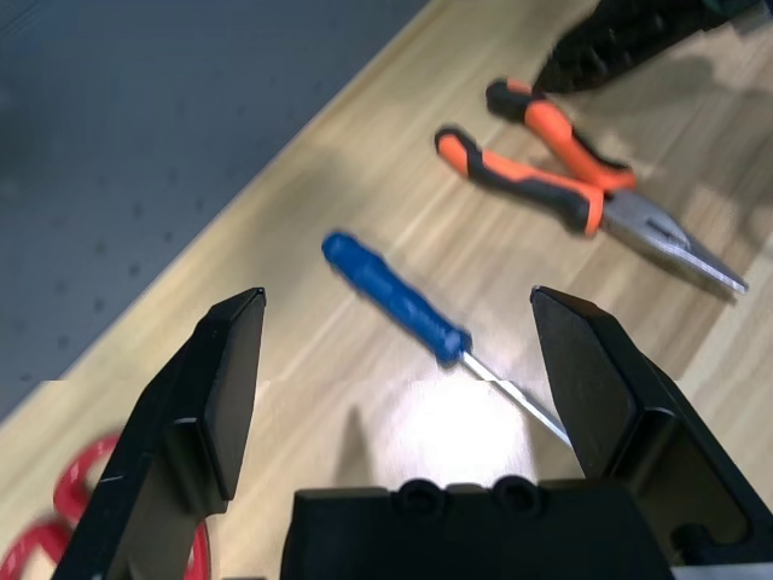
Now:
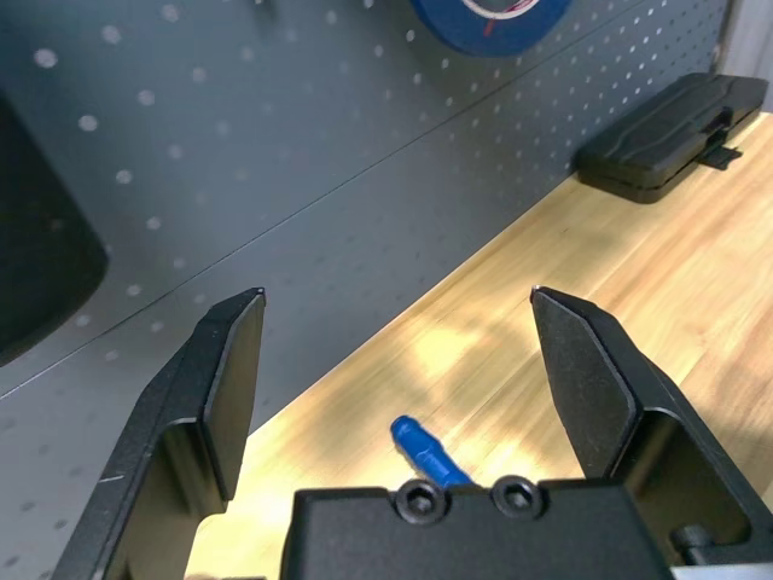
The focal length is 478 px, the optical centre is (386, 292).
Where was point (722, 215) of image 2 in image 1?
out of view
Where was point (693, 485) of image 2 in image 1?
on the gripper
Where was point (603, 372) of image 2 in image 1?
on the gripper
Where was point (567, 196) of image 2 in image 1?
out of view
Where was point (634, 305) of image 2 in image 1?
hidden
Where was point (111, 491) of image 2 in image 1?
on the gripper
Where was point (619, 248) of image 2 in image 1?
out of view
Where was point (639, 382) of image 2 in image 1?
on the gripper
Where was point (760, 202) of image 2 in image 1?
out of view
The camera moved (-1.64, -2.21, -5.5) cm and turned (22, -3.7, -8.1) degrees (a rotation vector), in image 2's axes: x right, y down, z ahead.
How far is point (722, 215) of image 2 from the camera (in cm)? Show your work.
Same point in image 1: out of view, so can't triangulate
Estimated depth ≈ 41.5 cm
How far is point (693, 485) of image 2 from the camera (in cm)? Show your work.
Same point in image 1: it moves with the camera, so can't triangulate
Estimated depth ≈ 7.5 cm
